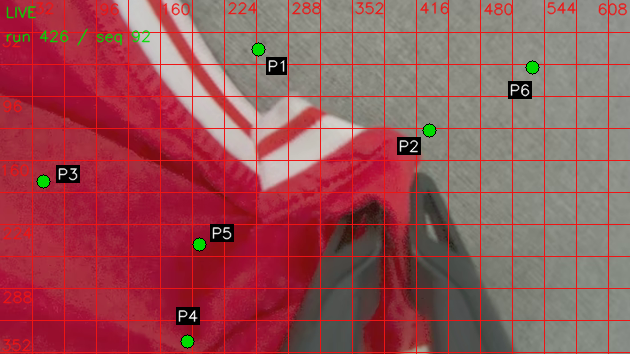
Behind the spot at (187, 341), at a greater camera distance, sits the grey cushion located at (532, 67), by 5.5cm.
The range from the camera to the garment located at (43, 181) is 11.4cm.
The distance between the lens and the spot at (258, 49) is 14.0cm.
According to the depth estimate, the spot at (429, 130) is 15.9cm from the camera.
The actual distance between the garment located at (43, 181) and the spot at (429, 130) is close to 11.7cm.
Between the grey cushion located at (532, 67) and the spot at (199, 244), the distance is 15.1cm.
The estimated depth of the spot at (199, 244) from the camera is 12.7cm.
